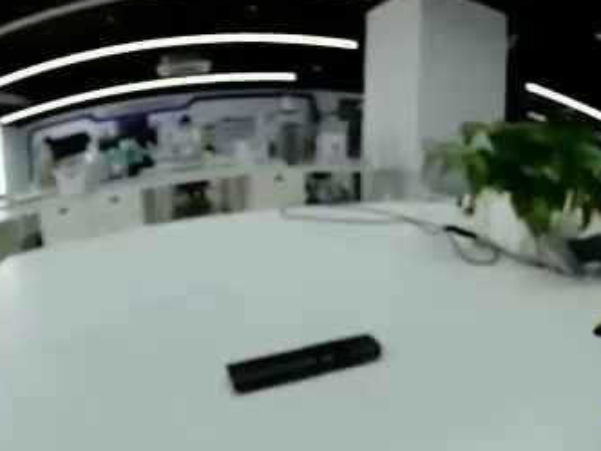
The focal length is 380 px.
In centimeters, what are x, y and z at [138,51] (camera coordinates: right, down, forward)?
(-205.6, -227.8, 421.0)

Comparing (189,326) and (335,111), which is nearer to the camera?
(189,326)

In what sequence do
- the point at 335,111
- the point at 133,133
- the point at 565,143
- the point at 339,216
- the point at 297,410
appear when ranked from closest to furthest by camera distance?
1. the point at 297,410
2. the point at 565,143
3. the point at 339,216
4. the point at 133,133
5. the point at 335,111

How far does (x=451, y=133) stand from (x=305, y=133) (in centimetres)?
135.9

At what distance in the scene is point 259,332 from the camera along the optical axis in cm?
42.0

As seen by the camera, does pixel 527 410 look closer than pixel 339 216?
Yes

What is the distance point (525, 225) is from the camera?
66.3 cm

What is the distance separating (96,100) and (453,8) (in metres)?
4.066

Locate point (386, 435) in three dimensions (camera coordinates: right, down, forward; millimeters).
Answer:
(62, 154, 249)

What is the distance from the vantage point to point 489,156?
0.682 metres

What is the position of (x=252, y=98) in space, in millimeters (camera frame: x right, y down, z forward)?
(-620, -1601, 4623)

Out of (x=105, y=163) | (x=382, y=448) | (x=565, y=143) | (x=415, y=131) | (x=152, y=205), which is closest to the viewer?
(x=382, y=448)

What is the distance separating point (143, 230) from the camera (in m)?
0.992

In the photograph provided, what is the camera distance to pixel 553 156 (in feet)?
1.966

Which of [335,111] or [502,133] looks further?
[335,111]

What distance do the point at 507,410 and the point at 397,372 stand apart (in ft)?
0.362

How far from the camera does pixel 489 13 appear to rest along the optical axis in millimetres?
2915

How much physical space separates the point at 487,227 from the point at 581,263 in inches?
9.49

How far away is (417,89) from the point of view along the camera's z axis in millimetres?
2974

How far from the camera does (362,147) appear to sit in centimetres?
384.5

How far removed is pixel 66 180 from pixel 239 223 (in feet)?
7.415

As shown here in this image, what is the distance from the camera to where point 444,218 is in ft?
3.390

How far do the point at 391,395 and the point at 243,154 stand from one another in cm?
336.3
